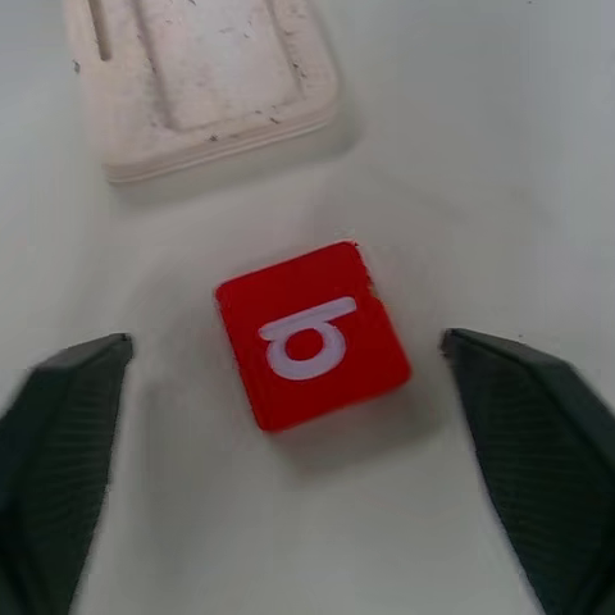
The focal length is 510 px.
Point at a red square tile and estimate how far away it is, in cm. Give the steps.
Pixel: (317, 349)
Opposite edges: (237, 361), (384, 309)
Size in the image = √((384 − 237)² + (361 − 309)²) = 156 px
Real size ≈ 3.2 cm
Distance from the camera = focal length × real size / size in the image = 510 × 3.2 / 156 = 10.5 cm
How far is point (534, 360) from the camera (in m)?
0.07
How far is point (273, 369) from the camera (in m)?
0.10
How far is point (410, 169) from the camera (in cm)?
12.6
